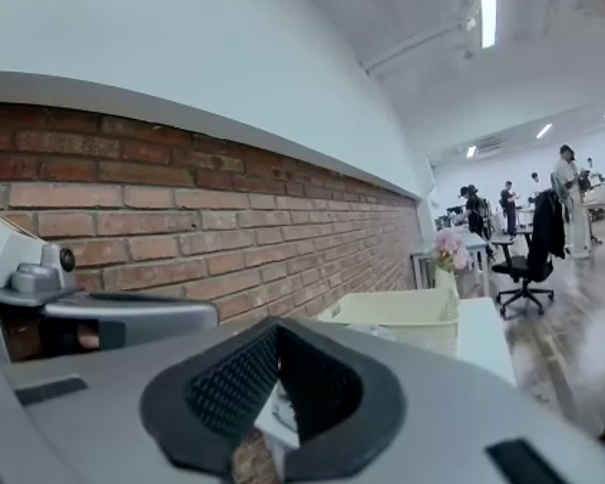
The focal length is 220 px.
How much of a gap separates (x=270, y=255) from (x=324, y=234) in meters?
0.348

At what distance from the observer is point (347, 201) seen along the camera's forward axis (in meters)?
1.200

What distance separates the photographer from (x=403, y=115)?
2986 mm

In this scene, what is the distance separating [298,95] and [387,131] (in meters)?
1.550

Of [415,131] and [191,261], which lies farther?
[415,131]

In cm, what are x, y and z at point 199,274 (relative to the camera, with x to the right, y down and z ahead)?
(-24.8, 8.3, 49.6)

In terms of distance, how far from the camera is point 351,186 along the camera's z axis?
4.193 ft

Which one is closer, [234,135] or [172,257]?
[172,257]

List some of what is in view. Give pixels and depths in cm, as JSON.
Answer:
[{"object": "basket", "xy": [400, 315], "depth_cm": 67.5}]

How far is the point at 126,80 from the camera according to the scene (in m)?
0.264

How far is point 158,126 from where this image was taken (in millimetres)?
425

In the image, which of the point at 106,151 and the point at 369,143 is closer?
the point at 106,151

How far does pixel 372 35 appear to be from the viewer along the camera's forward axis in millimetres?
1726

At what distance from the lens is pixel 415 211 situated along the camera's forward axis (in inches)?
118.23

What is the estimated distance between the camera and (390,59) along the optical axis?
1733mm

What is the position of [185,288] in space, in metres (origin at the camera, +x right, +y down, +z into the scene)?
(-0.269, 0.114, 0.462)

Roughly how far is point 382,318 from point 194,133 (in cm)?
82.0

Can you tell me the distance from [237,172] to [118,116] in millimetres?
358
